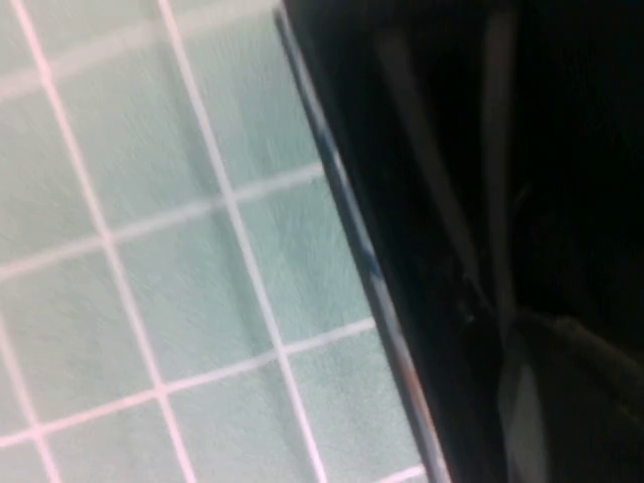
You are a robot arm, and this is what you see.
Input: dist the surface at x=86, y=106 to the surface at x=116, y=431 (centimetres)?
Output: Somewhere around 10.3 cm.
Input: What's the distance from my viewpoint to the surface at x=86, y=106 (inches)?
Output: That's 7.4 in.
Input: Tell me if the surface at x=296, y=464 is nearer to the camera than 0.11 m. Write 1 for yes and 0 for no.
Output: 0
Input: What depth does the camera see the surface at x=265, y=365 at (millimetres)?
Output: The depth is 196 mm.
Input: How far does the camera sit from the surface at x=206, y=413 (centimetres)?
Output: It's about 19.8 cm away.
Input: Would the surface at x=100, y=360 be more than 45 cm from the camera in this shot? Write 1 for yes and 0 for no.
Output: 0
